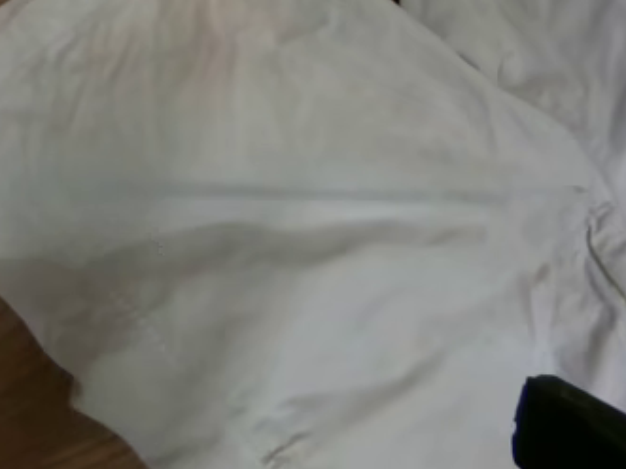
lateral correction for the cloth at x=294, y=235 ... Right by 40 millimetres
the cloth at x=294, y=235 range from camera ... 366 millimetres
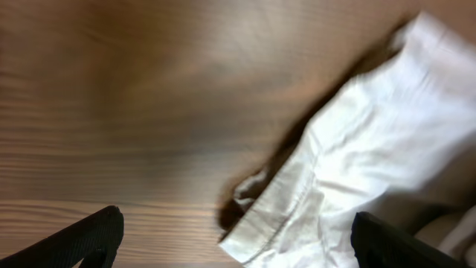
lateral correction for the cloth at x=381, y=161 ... Right by 125 millimetres
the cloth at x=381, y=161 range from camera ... 210 millimetres
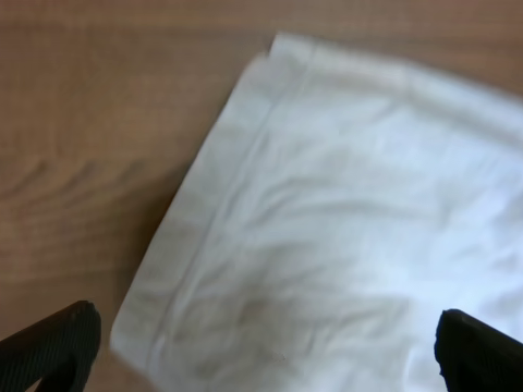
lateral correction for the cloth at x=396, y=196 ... Right by 90 millimetres
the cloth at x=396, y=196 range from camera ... 252 millimetres
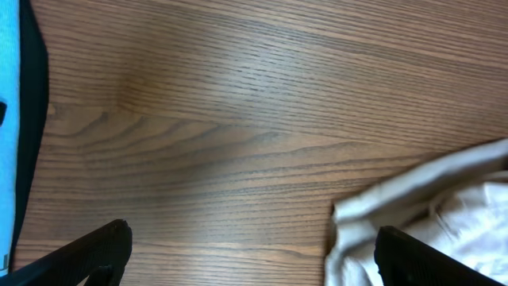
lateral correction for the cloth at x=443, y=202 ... Right by 214 millimetres
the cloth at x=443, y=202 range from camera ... 289 millimetres
